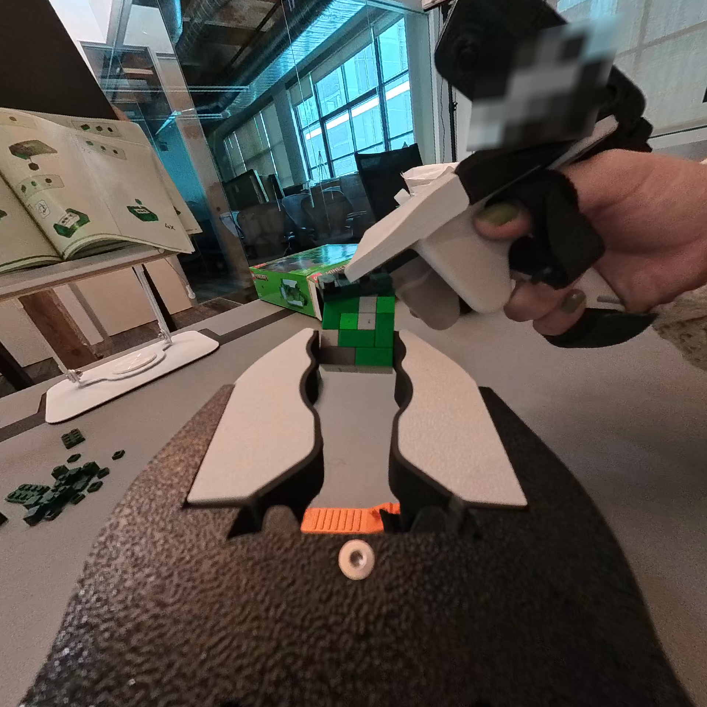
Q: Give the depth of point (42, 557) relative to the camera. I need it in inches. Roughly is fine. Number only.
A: 8
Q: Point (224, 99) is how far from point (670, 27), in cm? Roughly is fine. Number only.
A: 554
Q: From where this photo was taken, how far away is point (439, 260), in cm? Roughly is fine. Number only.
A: 12
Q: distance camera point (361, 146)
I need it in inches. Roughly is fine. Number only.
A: 190
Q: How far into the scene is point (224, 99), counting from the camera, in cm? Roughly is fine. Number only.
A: 489
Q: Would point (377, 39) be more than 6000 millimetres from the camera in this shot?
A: No
